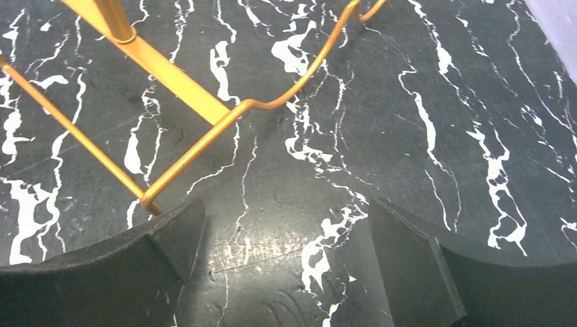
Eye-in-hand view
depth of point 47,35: 20.3 centimetres
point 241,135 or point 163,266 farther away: Point 241,135
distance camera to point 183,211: 12.4 centimetres
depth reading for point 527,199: 19.8 centimetres
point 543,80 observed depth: 24.3 centimetres
